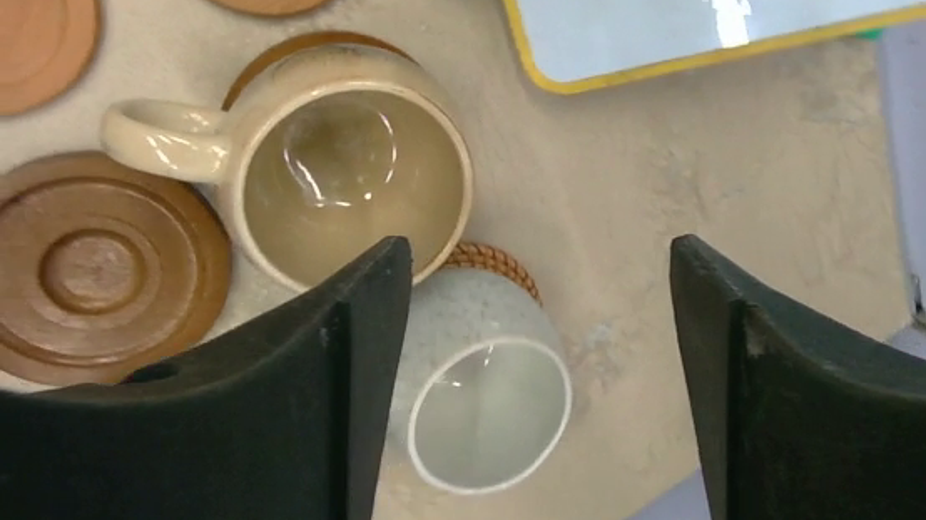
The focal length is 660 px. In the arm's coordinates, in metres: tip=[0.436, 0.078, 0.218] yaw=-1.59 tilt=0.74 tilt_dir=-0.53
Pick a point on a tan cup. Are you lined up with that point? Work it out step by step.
Tan cup: pixel (336, 152)
Where the gripper would land, going straight down: (397, 125)
Gap right in the picture: about -0.025 m
Gap up in the picture: about -0.016 m
Picture right, in the arm's axes = (cos(yaw), sin(yaw)) = (cos(-1.59), sin(-1.59)) = (-0.019, -1.000)
Picture up, in the arm's axes = (-sin(yaw), cos(yaw)) = (1.000, -0.019)
Move = gap right * picture right + gap up * picture up = -0.025 * (-0.019, -1.000) + (-0.016) * (1.000, -0.019) = (-0.016, 0.025) m
Target = tip + move = (0.436, 0.078) + (-0.016, 0.025) = (0.420, 0.103) m
Length of the move = sqrt((-0.016)^2 + 0.025^2) = 0.030 m
Lined up (within 0.02 m)? 0.030 >= 0.02, so no
